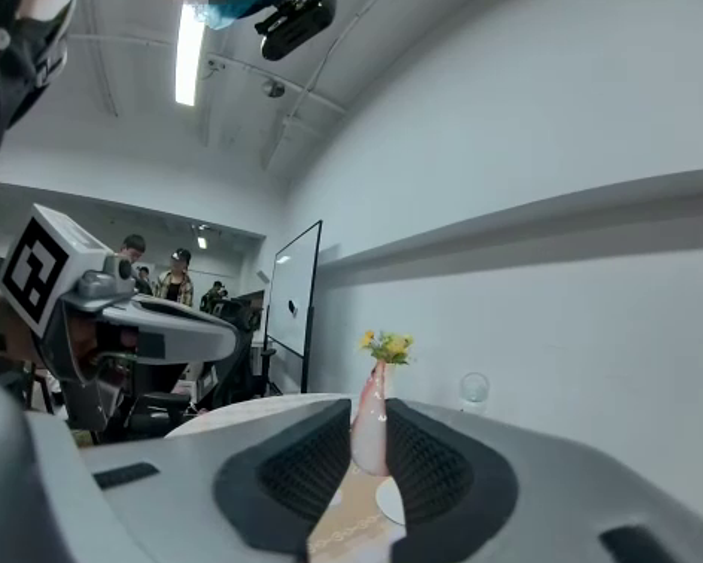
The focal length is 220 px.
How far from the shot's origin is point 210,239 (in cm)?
536.2

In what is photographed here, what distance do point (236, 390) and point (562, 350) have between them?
202.1 cm

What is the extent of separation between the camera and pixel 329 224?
1.788 metres

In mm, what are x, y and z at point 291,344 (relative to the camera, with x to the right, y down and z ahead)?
(-452, 467, 1617)

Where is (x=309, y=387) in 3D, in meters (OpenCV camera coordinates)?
(-0.410, 1.002, 1.993)

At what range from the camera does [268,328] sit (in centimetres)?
231.9

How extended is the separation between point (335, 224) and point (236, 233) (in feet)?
7.460

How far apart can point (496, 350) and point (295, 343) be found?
4.103 ft

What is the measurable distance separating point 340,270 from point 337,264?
0.135 metres

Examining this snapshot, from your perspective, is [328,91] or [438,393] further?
[328,91]

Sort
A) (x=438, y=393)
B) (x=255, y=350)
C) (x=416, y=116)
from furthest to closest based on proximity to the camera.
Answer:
(x=255, y=350) > (x=416, y=116) > (x=438, y=393)

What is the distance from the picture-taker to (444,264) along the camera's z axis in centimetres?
99.7

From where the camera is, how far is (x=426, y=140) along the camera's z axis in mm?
1020

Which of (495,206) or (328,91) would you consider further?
(328,91)

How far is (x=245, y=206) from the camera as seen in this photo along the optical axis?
315.2cm

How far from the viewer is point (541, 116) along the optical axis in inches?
21.30

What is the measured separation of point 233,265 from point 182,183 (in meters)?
3.048

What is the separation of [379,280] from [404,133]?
911mm

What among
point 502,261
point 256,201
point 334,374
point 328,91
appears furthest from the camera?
point 256,201

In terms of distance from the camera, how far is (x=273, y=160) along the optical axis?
120.13 inches

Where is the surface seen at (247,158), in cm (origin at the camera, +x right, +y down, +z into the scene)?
(-164.8, -194.4, 319.8)

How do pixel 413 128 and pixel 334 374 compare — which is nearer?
pixel 413 128

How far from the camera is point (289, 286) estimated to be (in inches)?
73.13
